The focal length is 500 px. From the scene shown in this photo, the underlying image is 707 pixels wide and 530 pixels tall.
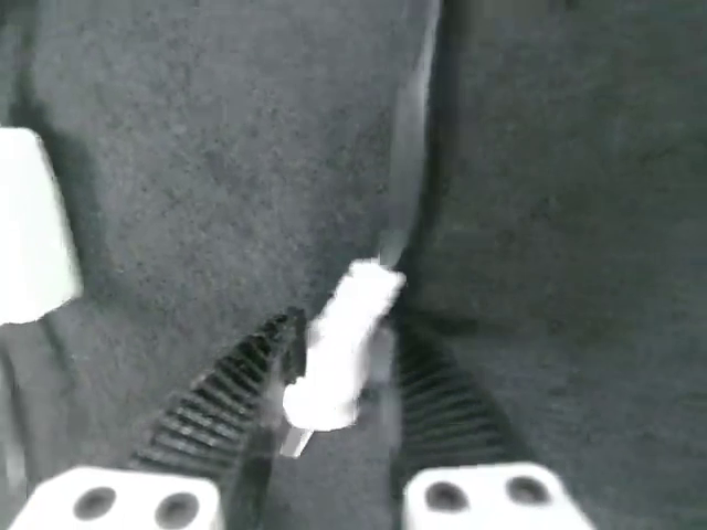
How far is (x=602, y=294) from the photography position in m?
0.103

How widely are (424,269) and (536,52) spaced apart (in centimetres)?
4.8

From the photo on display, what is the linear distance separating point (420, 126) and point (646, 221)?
0.156ft

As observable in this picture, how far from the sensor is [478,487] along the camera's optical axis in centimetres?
7.6

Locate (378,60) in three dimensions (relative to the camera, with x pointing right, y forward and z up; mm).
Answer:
(6, 102, 40)

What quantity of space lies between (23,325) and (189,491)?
11.2 centimetres

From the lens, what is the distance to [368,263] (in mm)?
115

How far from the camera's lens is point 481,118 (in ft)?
0.328

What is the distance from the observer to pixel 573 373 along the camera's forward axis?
0.110 meters

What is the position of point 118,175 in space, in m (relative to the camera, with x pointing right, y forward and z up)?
(-0.058, 0.129, 0.021)

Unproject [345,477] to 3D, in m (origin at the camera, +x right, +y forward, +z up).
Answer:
(-0.001, 0.136, -0.059)

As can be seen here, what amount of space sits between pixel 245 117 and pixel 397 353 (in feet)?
0.206

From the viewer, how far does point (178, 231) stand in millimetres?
128

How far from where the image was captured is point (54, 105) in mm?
128

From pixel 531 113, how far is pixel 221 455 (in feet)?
0.277

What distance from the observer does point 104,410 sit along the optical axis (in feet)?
0.512

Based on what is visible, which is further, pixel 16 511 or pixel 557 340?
pixel 16 511

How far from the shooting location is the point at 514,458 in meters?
0.084

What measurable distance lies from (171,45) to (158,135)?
0.021 meters

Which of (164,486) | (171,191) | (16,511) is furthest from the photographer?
(16,511)

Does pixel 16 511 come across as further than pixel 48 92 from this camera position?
Yes

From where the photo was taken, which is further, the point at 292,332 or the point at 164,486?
the point at 292,332

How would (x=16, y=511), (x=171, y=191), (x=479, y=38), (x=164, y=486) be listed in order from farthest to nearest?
(x=16, y=511) → (x=171, y=191) → (x=479, y=38) → (x=164, y=486)
